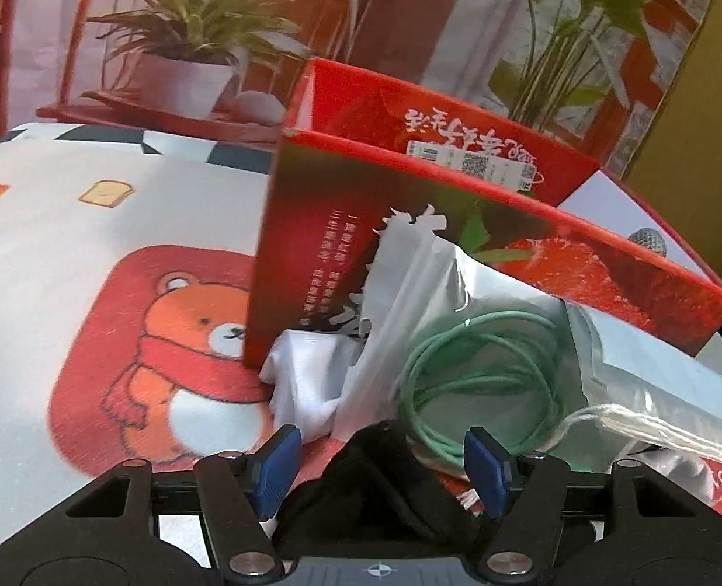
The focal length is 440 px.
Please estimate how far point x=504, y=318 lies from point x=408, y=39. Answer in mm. ~493 millimeters
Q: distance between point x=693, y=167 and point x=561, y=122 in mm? ~271 millimeters
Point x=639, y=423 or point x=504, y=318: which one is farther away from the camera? Point x=504, y=318
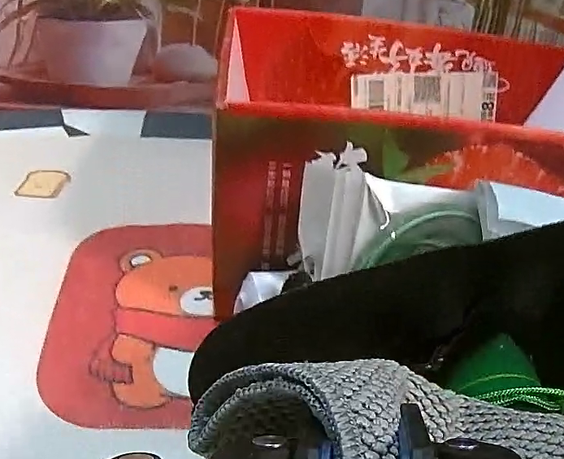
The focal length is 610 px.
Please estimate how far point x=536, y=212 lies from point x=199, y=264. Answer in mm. ~213 millimeters
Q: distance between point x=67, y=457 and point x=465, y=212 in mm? ~212 millimeters
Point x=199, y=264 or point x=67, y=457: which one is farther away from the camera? Point x=199, y=264
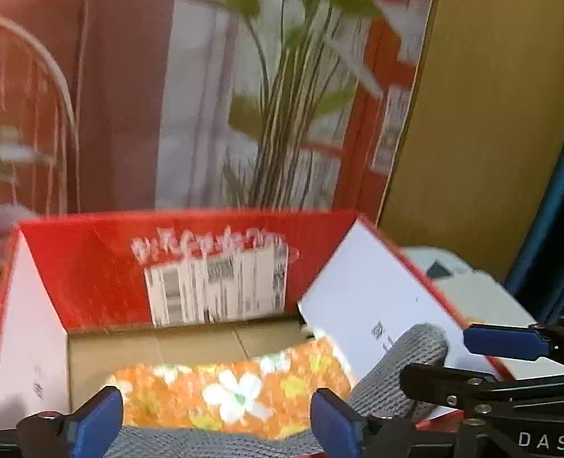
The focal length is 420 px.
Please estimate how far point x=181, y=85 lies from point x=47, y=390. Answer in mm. ~395 millimeters
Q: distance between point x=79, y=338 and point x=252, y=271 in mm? ~165 millimeters
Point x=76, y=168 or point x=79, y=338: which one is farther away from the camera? Point x=76, y=168
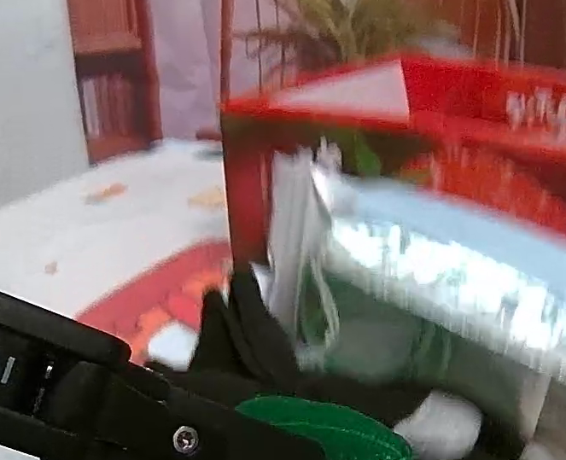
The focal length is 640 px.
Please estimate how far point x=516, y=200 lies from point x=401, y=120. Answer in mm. ~63 millimeters
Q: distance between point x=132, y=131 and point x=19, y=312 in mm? ~1063 millimeters
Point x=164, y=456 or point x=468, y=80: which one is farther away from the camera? Point x=468, y=80
